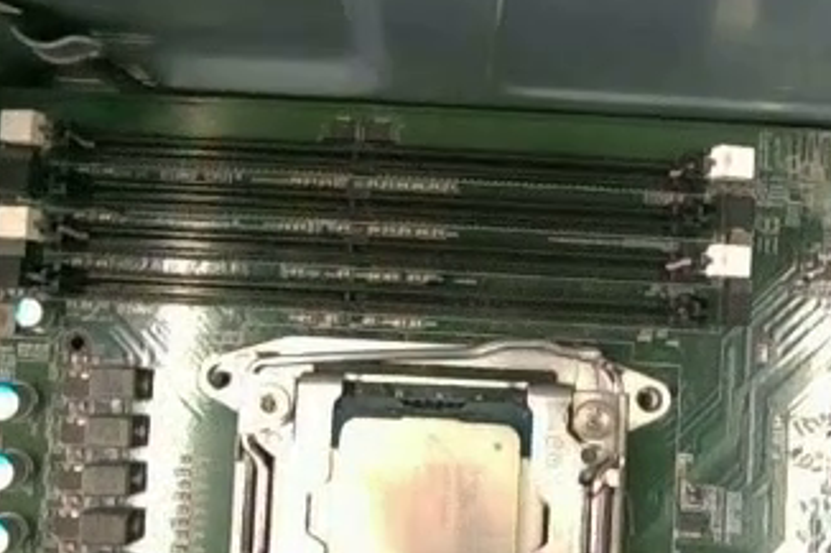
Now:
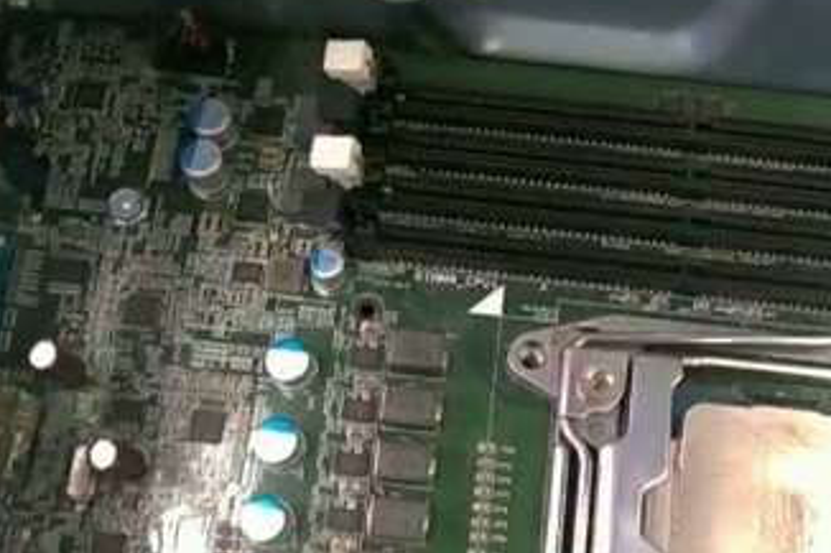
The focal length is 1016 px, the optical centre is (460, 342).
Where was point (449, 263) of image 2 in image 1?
[146, 296]
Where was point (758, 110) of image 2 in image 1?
[424, 130]
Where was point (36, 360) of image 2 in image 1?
out of view
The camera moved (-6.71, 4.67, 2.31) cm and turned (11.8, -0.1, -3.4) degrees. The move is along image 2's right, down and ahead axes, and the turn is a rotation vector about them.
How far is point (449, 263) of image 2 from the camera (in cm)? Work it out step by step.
In image 1: (146, 296)
Lens distortion: small
Corrected for the turn = (146, 296) rotated by (-11.8, 0.1, 3.4) degrees = (142, 488)
Shift in x = 142 - 449 = -307 px
Pixels from centre = 142 - 460 = -318 px
Depth = (focal length * move right - pixels from centre * move ahead) / shift = (1016 * (-6.71) - (-318) * 2.31) / (-307) = (-6817.36 - (-734.58)) / (-307) = -6082.78 / (-307) = 19.8 cm
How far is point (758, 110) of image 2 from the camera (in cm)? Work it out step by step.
In image 1: (424, 130)
Lens distortion: small
Corrected for the turn = (424, 130) rotated by (-11.8, 0.1, 3.4) degrees = (433, 340)
Shift in x = 433 - 758 = -325 px
Pixels from centre = 433 - 460 = -27 px
Depth = (focal length * move right - pixels from centre * move ahead) / shift = (1016 * (-6.71) - (-27) * 2.31) / (-325) = (-6817.36 - (-62.37)) / (-325) = -6754.99 / (-325) = 20.8 cm
